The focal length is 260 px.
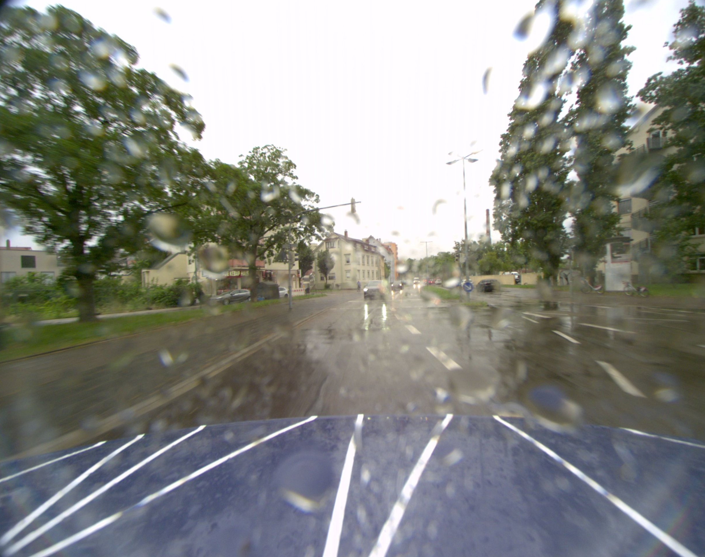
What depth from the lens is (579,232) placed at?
24.8 meters

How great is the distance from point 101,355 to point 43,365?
864 mm

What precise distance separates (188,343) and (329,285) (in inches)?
1810

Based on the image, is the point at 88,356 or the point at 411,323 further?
the point at 411,323

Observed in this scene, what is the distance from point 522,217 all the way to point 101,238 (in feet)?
102

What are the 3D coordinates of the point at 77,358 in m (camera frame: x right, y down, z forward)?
(-6.14, 1.80, 6.12)

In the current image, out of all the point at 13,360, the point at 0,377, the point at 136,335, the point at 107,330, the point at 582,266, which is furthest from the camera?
the point at 582,266

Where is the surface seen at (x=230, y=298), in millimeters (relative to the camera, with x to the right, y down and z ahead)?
(-11133, 1841, 24671)

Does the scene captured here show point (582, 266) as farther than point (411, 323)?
Yes

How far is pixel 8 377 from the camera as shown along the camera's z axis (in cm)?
497

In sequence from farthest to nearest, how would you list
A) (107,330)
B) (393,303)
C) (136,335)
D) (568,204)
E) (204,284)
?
(204,284) > (568,204) > (393,303) > (107,330) > (136,335)

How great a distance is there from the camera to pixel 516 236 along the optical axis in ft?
89.5

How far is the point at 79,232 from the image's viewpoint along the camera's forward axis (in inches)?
436

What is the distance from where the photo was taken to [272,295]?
22.0m

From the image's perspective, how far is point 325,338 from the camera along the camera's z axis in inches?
308

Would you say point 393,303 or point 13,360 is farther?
point 393,303

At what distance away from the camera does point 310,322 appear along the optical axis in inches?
426

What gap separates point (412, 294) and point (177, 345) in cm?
2491

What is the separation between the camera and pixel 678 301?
13.9m

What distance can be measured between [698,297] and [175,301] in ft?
123

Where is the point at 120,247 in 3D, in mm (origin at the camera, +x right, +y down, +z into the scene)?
(-8672, -1163, 10267)

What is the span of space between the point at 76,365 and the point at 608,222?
36.4m

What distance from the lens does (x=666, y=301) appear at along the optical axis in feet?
46.9
